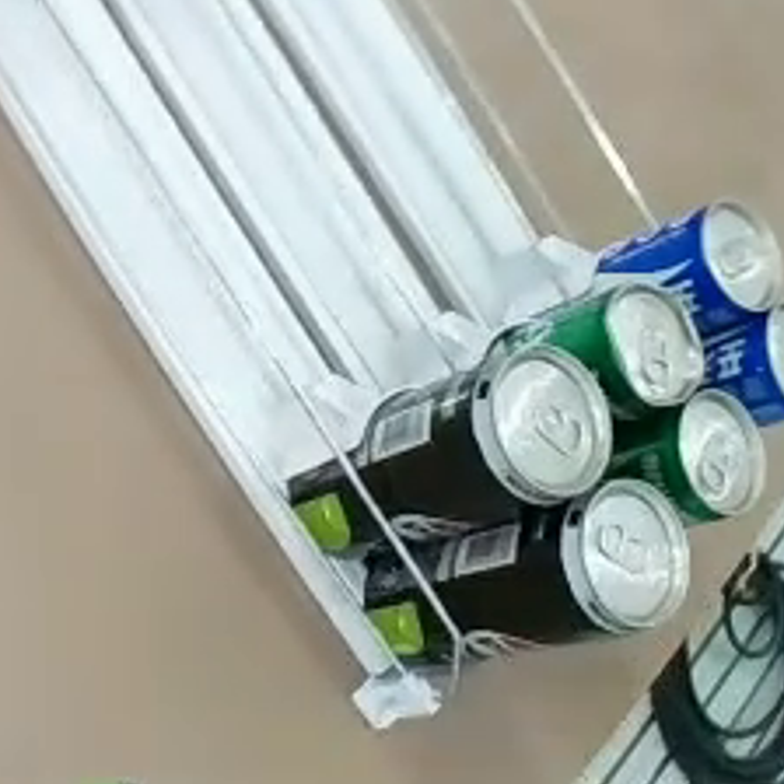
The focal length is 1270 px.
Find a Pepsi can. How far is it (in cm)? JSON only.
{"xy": [719, 260], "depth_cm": 52.8}
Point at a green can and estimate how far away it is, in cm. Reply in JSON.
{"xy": [701, 453], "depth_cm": 48.9}
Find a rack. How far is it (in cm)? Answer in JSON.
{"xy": [236, 85], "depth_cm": 54.9}
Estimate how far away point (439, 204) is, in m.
0.61
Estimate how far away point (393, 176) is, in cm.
59.7
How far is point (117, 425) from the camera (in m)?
0.48
